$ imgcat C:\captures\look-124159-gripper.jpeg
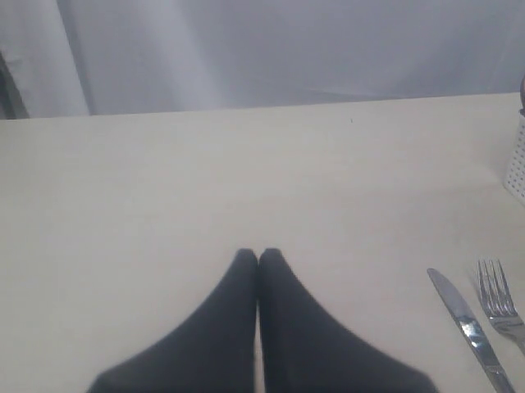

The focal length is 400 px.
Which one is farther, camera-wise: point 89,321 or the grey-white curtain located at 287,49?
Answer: grey-white curtain located at 287,49
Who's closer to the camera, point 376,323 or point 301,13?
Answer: point 376,323
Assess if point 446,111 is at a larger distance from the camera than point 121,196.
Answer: Yes.
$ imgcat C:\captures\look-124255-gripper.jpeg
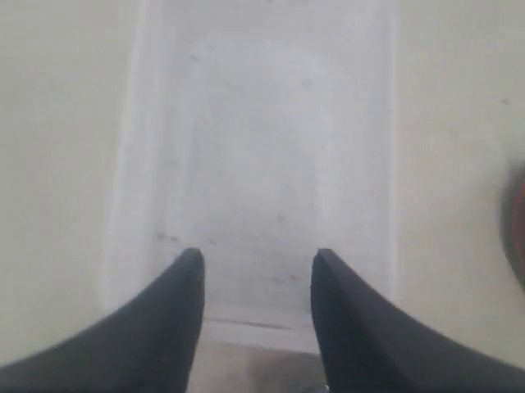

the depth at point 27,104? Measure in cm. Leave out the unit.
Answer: 33.3
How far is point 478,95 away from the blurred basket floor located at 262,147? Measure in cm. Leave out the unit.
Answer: 19.6
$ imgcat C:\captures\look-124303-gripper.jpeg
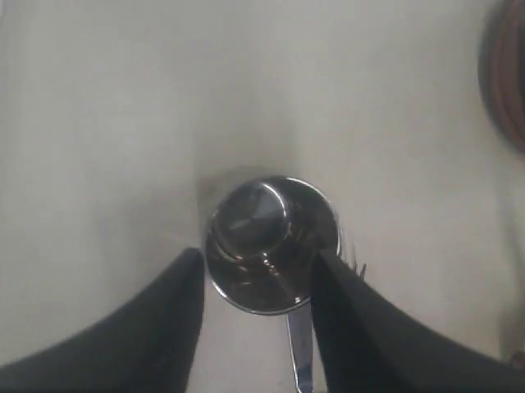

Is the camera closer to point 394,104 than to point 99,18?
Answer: No.
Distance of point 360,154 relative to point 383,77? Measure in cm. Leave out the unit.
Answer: 5.9
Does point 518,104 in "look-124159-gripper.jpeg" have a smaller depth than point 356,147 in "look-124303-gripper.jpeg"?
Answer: No.
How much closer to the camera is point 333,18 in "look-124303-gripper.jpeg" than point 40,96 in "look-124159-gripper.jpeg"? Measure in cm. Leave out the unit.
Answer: 45.2
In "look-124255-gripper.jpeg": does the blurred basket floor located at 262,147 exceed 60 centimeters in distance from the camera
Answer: No.
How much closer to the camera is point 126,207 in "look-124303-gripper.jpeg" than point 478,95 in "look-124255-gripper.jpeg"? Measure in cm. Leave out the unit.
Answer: 8.9
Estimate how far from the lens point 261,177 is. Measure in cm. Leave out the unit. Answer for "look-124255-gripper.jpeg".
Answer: 32.9
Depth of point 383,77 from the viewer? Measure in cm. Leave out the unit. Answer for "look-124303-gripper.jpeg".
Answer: 29.7
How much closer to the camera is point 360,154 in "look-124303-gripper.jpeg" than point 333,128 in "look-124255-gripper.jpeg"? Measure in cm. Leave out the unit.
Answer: 4.5
